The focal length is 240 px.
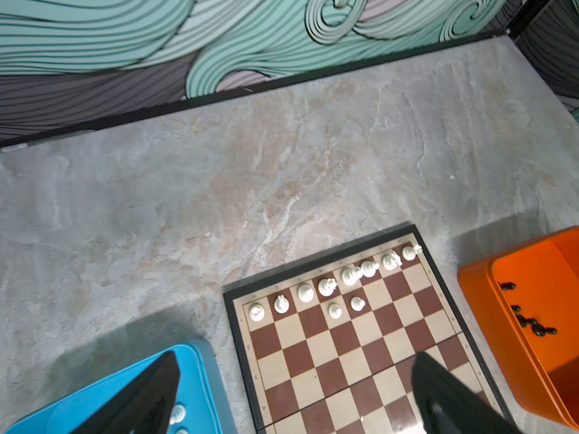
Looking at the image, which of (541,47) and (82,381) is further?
(541,47)

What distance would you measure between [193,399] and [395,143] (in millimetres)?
461

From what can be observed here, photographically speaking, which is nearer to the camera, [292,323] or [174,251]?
[292,323]

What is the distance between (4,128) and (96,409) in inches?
16.41

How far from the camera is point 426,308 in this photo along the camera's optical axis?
0.320 m

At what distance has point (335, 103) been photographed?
44.8cm

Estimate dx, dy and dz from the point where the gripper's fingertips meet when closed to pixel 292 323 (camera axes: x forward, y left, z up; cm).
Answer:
(21.1, -0.2, -7.2)

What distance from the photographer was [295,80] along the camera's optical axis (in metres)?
0.473

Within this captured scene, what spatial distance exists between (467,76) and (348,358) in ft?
1.816

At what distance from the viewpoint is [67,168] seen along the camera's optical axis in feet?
1.227

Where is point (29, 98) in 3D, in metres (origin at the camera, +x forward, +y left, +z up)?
(0.368, 0.379, 0.163)

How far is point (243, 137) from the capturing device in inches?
16.22

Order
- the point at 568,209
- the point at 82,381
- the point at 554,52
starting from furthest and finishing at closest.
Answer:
the point at 554,52 → the point at 568,209 → the point at 82,381

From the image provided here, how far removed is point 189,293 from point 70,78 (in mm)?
342

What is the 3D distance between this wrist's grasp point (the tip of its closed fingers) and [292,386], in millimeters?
230

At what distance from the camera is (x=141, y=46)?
0.365 metres

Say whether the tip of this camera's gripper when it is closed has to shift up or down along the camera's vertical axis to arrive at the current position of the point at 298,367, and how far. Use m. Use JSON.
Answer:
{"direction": "down", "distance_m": 0.115}

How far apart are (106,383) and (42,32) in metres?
0.408

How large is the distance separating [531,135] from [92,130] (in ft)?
2.539

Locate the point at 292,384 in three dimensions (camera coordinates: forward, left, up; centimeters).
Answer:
(28.1, -0.4, -18.3)

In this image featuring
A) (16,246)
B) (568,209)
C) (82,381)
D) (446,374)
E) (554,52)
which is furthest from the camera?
(554,52)

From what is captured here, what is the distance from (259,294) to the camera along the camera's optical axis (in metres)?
0.314

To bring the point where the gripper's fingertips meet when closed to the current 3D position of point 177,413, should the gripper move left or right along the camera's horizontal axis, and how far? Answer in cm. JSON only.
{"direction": "left", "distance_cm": 12.7}

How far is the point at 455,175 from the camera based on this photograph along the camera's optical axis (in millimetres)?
412

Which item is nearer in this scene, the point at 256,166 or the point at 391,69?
the point at 256,166

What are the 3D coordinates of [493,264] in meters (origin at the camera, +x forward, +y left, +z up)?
(0.301, -0.257, -0.056)

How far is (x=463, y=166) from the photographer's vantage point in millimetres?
419
